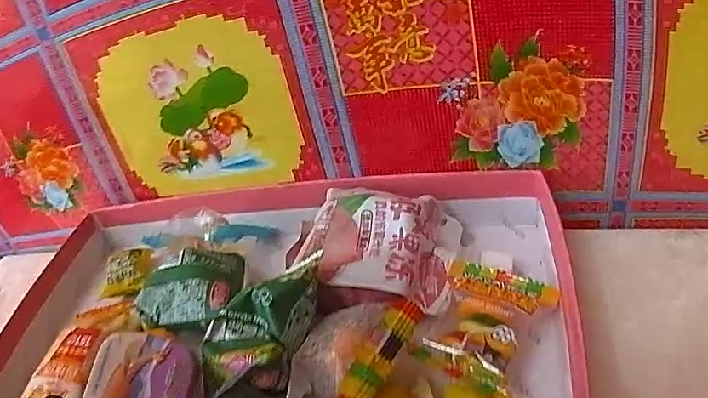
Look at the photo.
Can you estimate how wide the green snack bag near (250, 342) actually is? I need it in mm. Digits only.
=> 45
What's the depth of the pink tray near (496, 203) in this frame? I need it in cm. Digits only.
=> 26.2
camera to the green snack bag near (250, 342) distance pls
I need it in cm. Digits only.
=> 20.7
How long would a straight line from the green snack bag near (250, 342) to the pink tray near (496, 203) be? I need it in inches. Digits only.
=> 5.7
